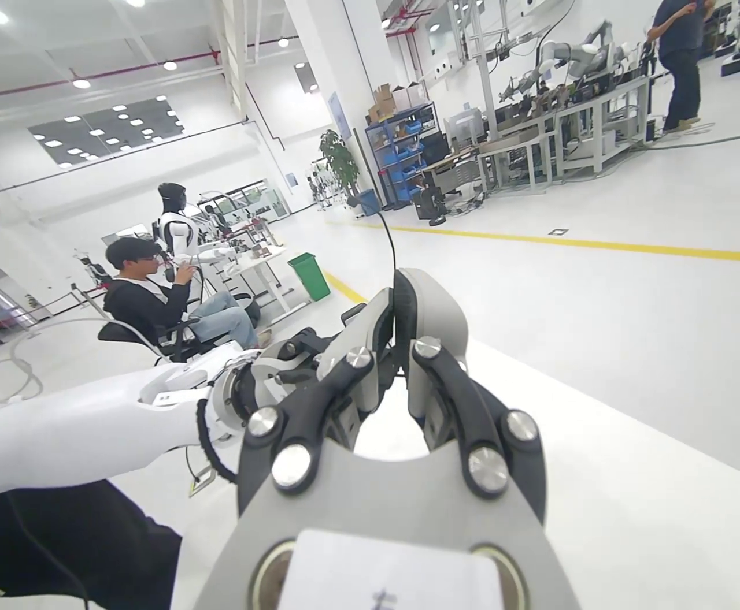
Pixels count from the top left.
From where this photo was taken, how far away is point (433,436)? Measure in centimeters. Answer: Approx. 8 cm
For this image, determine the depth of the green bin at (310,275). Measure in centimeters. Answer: Approx. 262 cm
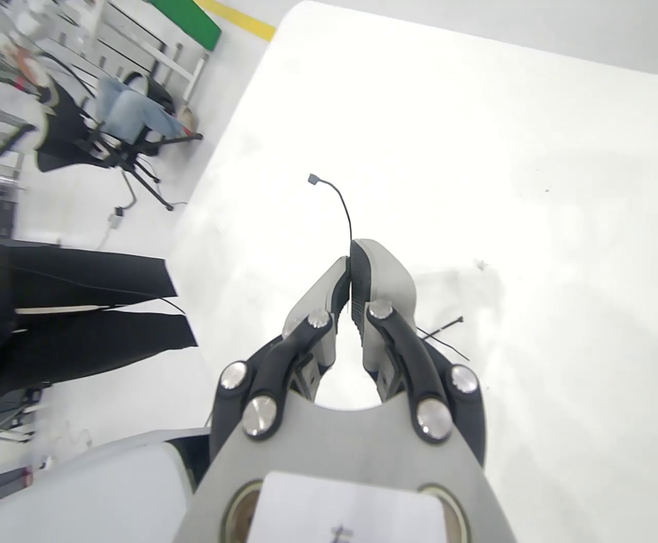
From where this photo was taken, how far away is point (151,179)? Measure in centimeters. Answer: Approx. 225 cm
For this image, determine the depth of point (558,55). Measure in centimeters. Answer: Approx. 20 cm
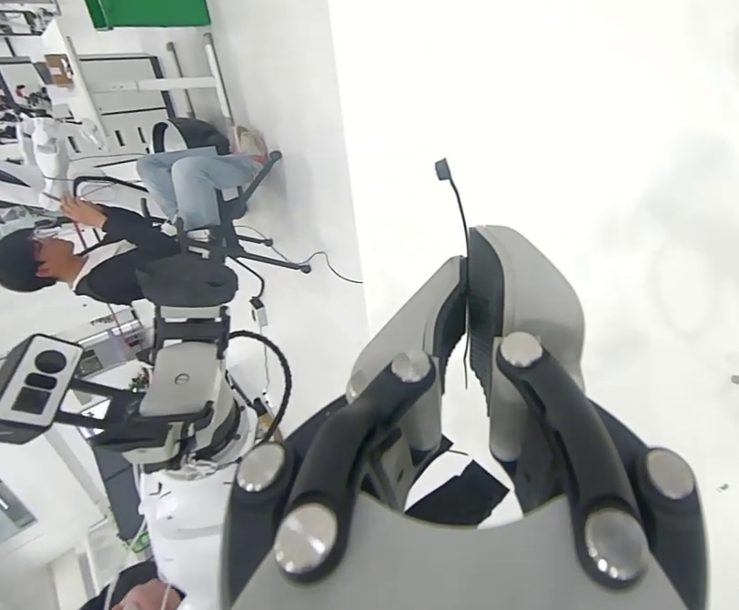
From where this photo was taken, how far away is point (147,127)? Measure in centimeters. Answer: Approx. 322 cm
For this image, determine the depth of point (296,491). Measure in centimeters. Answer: Approx. 7 cm
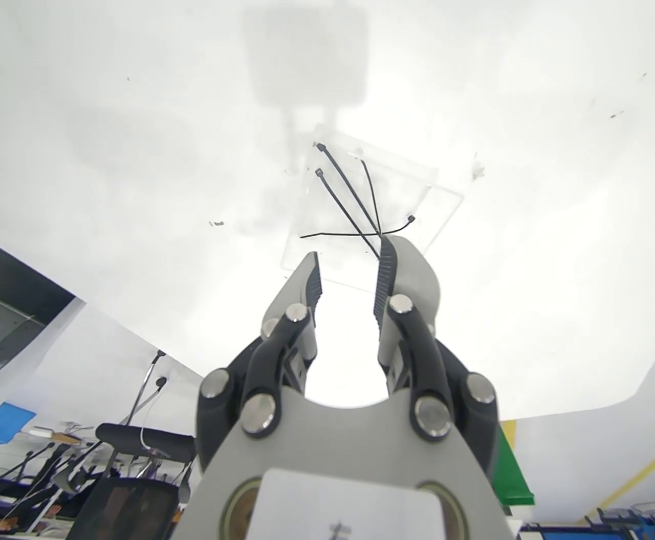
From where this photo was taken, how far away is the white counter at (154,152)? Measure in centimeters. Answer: Approx. 16 cm
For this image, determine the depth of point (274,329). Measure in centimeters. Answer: Approx. 9 cm
